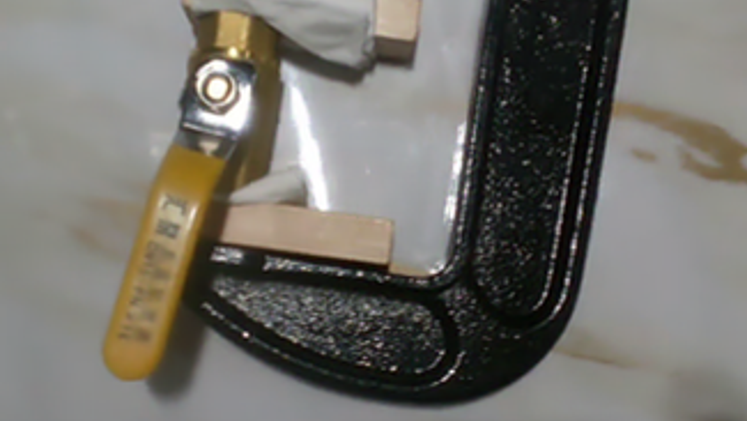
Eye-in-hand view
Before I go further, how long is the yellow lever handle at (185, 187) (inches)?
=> Estimated 2.6 inches.
